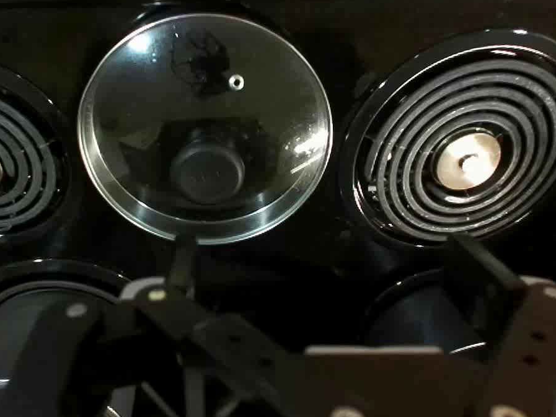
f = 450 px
Question: What's the depth to the spot at pixel (108, 4)?
Answer: 32.4 cm from the camera.

Question: I'd like to know the distance between the spot at pixel (425, 31) and the spot at pixel (285, 361).
Answer: About 35.3 cm.

Question: Please determine how far apart the spot at pixel (488, 277) and the spot at pixel (5, 222) are.
Answer: roughly 41.7 cm

Question: How far off is the spot at pixel (488, 277) from whoever took this picture?
Answer: I'd estimate 13.8 cm.

Question: Depth estimate for the spot at pixel (285, 361), please.
Answer: 8.5 cm.

